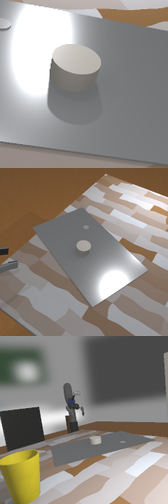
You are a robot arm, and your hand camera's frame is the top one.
Tell me whether the coin at pixel (1,24) is closer to the camera than the cap at pixel (74,67).
no

Tell me whether the surface at (36,80) is closer to the camera than the surface at (121,40).
yes

Tell me whether the surface at (77,83) is closer to the camera than the surface at (126,38).
yes

Tell me whether the surface at (126,65) is closer to the camera than the surface at (160,16).
yes

Please give distance of the cap at pixel (74,67) from the coin at pixel (1,24). Report lengths in inches.
approximately 5.5 inches

Any idea how far the surface at (36,80) is from the surface at (160,16)? Report lengths in inches.
approximately 11.0 inches

Give the depth of the surface at (93,60) relative to the camera. Report lengths in inches.
approximately 16.8 inches

